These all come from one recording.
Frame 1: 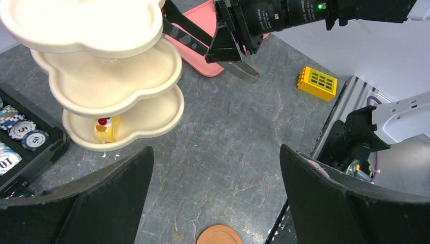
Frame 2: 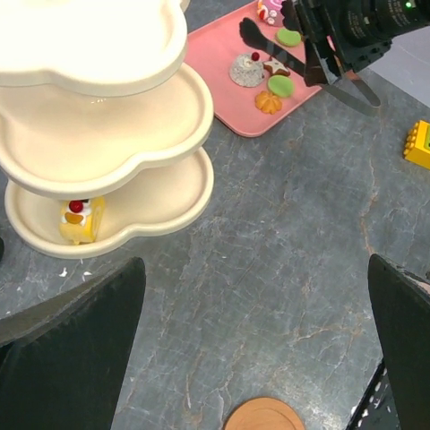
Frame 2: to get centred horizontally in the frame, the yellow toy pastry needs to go right.
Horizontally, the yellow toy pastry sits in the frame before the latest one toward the left.
